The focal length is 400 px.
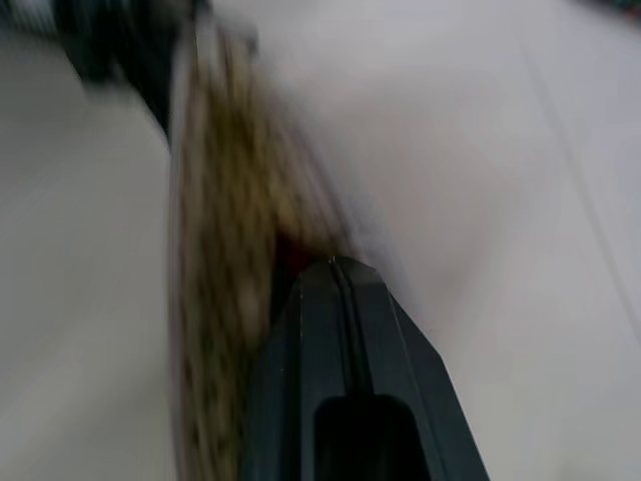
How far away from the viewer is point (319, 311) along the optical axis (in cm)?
6.9

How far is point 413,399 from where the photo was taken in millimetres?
57

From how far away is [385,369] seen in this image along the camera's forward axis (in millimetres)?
60

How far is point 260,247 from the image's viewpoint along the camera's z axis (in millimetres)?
98

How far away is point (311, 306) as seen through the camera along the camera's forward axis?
0.07 metres

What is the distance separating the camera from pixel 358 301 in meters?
0.07

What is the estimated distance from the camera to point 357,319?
0.219ft

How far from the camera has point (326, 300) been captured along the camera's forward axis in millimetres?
71

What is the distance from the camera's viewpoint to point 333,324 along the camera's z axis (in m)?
0.07
